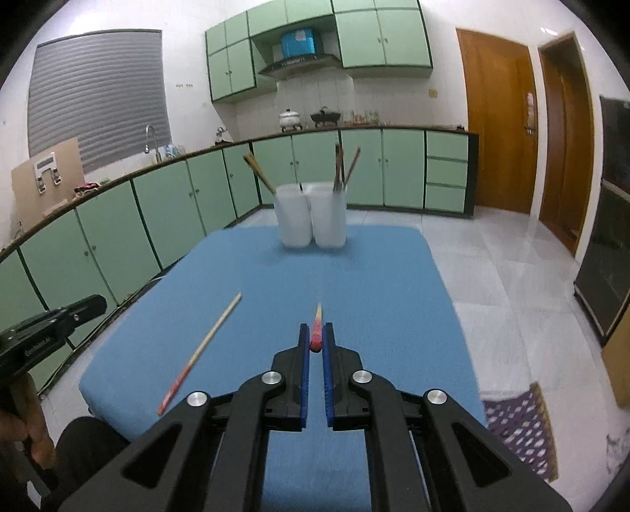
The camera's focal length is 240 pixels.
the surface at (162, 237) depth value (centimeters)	146.0
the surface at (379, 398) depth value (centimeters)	6.7
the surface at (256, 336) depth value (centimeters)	31.5
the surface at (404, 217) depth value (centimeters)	196.4
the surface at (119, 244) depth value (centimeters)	114.0
